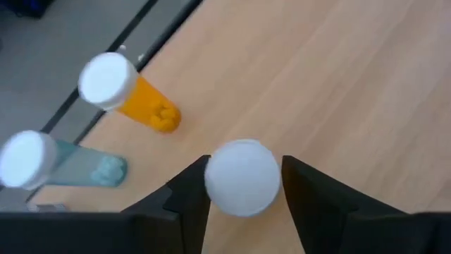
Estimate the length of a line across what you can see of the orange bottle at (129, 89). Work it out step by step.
True size ≈ 6.2 cm
Edge pixels: (83, 68), (180, 113)
Apparent size = √((180 − 83)² + (113 − 68)²) = 107 px
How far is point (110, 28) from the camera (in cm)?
145.1
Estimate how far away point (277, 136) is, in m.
0.139
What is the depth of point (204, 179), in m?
0.081
